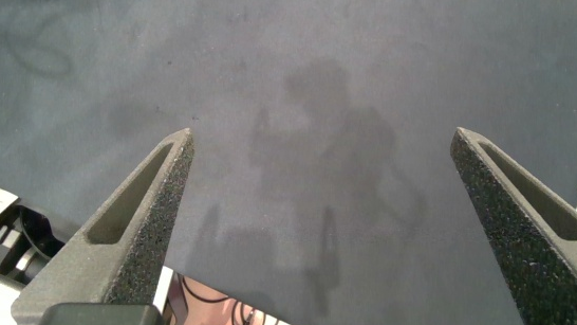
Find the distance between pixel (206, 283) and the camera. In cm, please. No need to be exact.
The depth at pixel (206, 283) is 29 cm.
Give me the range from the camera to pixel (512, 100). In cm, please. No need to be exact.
Relative to the camera, pixel (512, 100) sits at a depth of 35 cm.
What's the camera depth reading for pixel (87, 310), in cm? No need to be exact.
From where the picture was taken, pixel (87, 310) is about 6 cm away.
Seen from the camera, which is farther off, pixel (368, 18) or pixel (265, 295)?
Given pixel (368, 18) and pixel (265, 295), the farther one from the lens is pixel (368, 18).
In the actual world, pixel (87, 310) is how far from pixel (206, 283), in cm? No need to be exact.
The segment joining pixel (87, 310) and pixel (206, 283) has a length of 24 cm.
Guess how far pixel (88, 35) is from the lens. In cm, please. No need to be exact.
The photo places pixel (88, 35) at a depth of 31 cm.
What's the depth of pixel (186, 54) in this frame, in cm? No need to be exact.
The distance between the lens and pixel (186, 54) is 32 cm.
